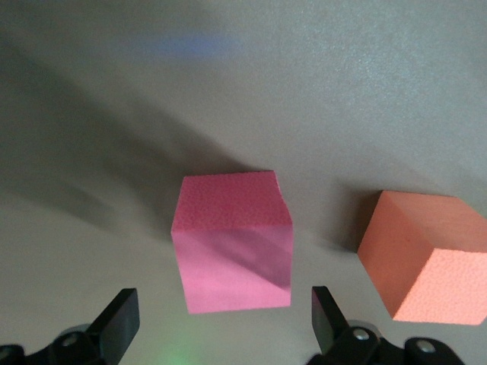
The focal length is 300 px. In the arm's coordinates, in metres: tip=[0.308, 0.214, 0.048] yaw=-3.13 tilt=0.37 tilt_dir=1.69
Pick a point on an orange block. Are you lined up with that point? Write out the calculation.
Orange block: pixel (423, 247)
Spot straight below the gripper: (225, 290)
Offset right in the image ~ 0.109 m
Offset up in the image ~ 0.022 m
Image right, in the arm's axes = (cos(yaw), sin(yaw)) = (cos(-3.13), sin(-3.13)) = (-1.000, -0.012)
Image up, in the arm's axes = (-sin(yaw), cos(yaw)) = (0.012, -1.000)
Move = offset right * image right + offset up * image up = 0.109 * (-1.000, -0.012) + 0.022 * (0.012, -1.000) = (-0.109, -0.023) m
Goal = tip + move = (0.308, 0.214) + (-0.109, -0.023) = (0.199, 0.191) m
Distance to move = sqrt((-0.109)**2 + (-0.023)**2) = 0.111 m
Lined up (within 0.02 m)? 0.111 >= 0.02, so no
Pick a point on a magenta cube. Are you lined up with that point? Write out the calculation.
Magenta cube: pixel (232, 230)
Spot straight below the gripper: (225, 290)
Offset right in the image ~ 0.006 m
Offset up in the image ~ 0.047 m
Image right, in the arm's axes = (cos(yaw), sin(yaw)) = (cos(-3.13), sin(-3.13)) = (-1.000, -0.012)
Image up, in the arm's axes = (-sin(yaw), cos(yaw)) = (0.012, -1.000)
Move = offset right * image right + offset up * image up = 0.006 * (-1.000, -0.012) + 0.047 * (0.012, -1.000) = (-0.005, -0.047) m
Goal = tip + move = (0.308, 0.214) + (-0.005, -0.047) = (0.303, 0.167) m
Distance to move = sqrt((-0.005)**2 + (-0.047)**2) = 0.047 m
Lined up (within 0.02 m)? 0.047 >= 0.02, so no
